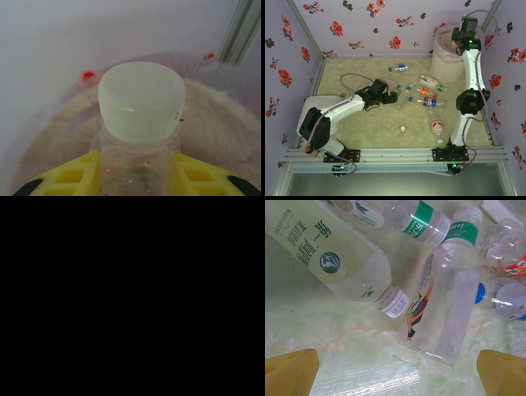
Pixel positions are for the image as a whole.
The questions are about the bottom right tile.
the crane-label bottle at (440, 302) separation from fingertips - 3.4 inches
